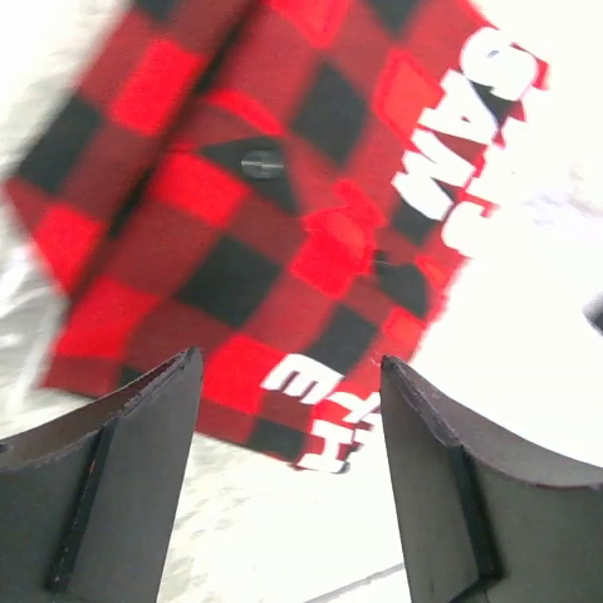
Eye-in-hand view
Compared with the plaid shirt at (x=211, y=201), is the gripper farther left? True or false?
false
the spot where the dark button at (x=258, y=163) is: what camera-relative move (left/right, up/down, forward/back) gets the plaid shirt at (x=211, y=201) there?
right 1.9 cm, then up 1.7 cm, then forward 0.4 cm
